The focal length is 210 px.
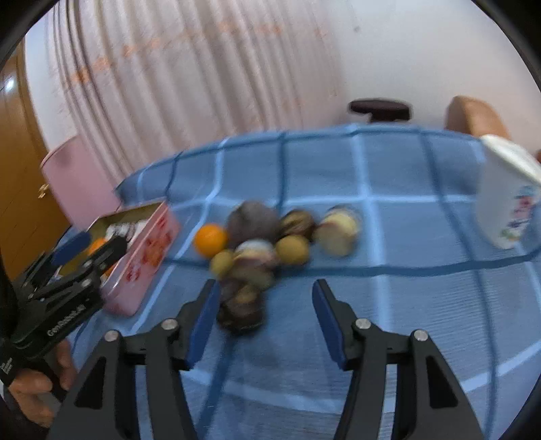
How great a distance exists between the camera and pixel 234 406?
0.327ft

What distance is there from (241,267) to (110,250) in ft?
0.358

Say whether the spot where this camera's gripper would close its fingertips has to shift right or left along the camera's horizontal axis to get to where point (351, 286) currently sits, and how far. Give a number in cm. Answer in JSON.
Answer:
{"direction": "right", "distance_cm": 6.7}

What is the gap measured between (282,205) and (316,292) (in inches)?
6.39

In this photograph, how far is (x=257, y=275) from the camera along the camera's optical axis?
154 mm

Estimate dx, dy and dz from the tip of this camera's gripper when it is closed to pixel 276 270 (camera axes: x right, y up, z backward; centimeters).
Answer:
(0.9, 0.4, -4.0)

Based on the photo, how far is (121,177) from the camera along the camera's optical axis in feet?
2.749

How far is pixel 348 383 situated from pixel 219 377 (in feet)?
0.287

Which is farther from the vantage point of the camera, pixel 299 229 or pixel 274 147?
pixel 274 147

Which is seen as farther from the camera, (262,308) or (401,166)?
(401,166)

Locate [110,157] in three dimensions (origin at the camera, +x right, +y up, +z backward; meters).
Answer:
(-0.751, 0.364, -0.756)

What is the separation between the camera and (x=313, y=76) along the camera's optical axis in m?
1.509

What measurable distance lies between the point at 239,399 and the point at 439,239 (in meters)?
0.219

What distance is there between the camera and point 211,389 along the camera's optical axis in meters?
0.111

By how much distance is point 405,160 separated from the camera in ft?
0.691

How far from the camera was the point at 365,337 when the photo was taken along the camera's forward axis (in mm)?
64

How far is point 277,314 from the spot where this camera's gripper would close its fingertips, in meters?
0.033

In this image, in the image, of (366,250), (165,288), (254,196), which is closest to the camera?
(366,250)

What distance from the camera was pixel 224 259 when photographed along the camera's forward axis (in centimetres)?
18.1

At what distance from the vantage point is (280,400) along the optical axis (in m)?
0.099

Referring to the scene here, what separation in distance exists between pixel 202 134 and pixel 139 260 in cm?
114.0

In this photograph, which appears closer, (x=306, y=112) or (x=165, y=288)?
(x=165, y=288)

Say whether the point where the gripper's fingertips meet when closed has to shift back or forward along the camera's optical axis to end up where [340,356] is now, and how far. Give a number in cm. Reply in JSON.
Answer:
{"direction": "back", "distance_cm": 6.5}

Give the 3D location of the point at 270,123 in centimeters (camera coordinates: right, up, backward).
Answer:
(4.5, 78.3, -135.4)

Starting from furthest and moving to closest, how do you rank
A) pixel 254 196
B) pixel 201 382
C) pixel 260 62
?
pixel 260 62
pixel 254 196
pixel 201 382

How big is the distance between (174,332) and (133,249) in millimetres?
162

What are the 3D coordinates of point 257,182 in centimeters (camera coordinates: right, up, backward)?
(-0.9, 6.9, -28.6)
